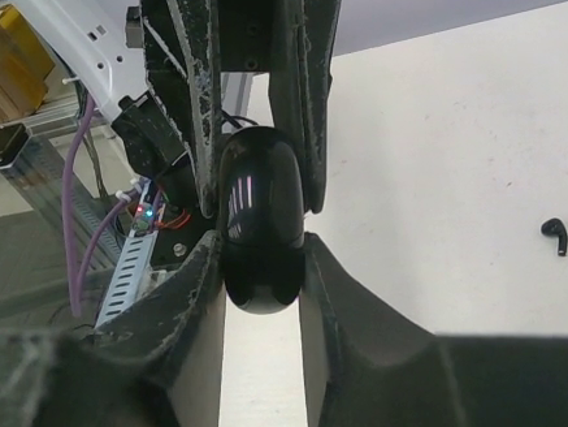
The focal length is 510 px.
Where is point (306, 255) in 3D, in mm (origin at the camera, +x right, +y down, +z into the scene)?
(5, 10, 126)

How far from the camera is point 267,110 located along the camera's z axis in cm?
65.1

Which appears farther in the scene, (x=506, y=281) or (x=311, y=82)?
(x=506, y=281)

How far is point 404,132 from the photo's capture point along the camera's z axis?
54.4 centimetres

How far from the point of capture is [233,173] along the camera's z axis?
125mm

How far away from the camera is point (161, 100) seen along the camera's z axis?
0.179m

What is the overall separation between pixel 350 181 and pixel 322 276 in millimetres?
417

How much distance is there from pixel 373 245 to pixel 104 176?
0.546 m

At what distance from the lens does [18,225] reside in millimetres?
896

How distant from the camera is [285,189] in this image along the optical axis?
124 mm

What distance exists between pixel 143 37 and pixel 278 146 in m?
0.082

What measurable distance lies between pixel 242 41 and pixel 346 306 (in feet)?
0.424

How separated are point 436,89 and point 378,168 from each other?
13.7cm

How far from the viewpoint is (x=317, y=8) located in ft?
0.460

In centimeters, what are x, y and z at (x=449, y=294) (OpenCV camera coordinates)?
(12.9, 6.3, 40.2)

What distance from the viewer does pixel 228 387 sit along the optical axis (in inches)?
15.95

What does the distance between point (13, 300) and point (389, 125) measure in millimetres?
716

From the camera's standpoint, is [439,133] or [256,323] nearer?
[256,323]

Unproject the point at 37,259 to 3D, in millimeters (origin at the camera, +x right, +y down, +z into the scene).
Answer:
(-463, 86, 938)

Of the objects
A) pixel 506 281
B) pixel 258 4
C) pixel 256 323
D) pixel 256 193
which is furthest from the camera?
pixel 256 323

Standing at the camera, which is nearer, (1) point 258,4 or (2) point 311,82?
(2) point 311,82

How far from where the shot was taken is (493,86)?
1.807 ft

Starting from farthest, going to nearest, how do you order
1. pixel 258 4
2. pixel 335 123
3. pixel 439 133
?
pixel 335 123, pixel 439 133, pixel 258 4
